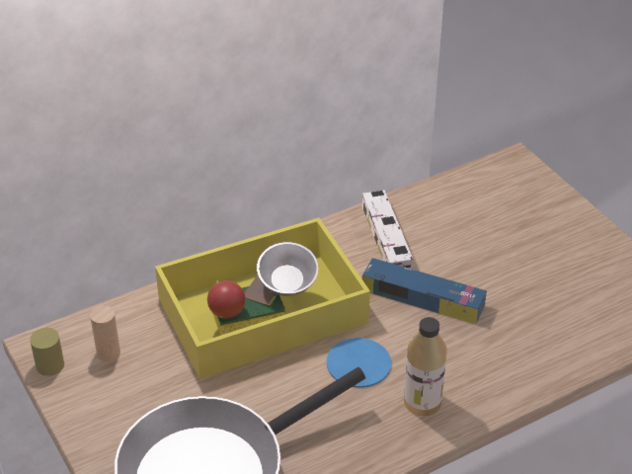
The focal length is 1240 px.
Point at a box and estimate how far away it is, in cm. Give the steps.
Pixel: (386, 229)
Opposite edges: (374, 236), (399, 226)
Span in pixels = √((399 - 374)² + (236 - 226)²) = 27 px
Actual span ≈ 4.8 cm
Depth = focal length × actual span / span in pixels = 1240 × 4.8 / 27 = 220.4 cm
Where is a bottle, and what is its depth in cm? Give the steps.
Pixel: (425, 369)
Opposite edges: (406, 364), (444, 368)
Span in pixels = √((444 - 406)² + (368 - 364)²) = 38 px
Actual span ≈ 5.8 cm
Depth = focal length × actual span / span in pixels = 1240 × 5.8 / 38 = 189.3 cm
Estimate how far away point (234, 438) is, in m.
1.89
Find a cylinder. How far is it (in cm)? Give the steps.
Pixel: (46, 352)
Opposite edges: (42, 328), (52, 374)
Span in pixels = √((52 - 42)² + (374 - 328)²) = 47 px
Actual span ≈ 7.7 cm
Depth = focal length × actual span / span in pixels = 1240 × 7.7 / 47 = 203.1 cm
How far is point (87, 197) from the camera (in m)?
2.36
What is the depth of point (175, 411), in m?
1.89
